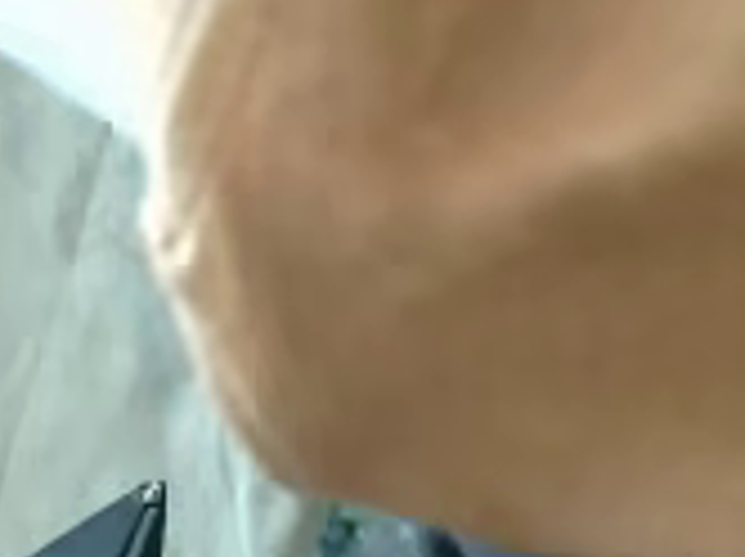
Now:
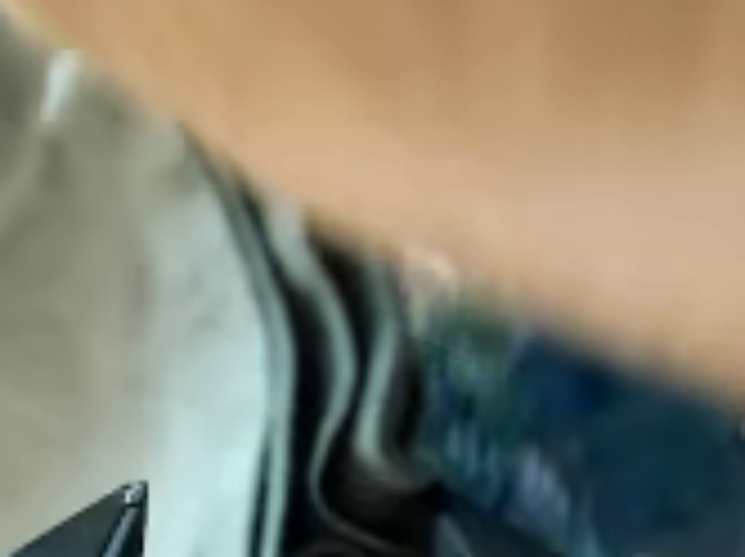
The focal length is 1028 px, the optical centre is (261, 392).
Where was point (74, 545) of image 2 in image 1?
on the gripper
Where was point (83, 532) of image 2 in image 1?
on the gripper
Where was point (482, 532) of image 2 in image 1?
on the gripper
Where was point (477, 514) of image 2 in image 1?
on the gripper
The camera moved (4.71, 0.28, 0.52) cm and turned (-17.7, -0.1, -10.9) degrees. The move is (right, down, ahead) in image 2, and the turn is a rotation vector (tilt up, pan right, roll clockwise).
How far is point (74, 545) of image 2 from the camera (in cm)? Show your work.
Match in image 1: it moves with the camera, so can't triangulate
Depth ≈ 13.7 cm
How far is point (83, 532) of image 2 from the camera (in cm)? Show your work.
Match in image 1: it moves with the camera, so can't triangulate
Depth ≈ 14.2 cm
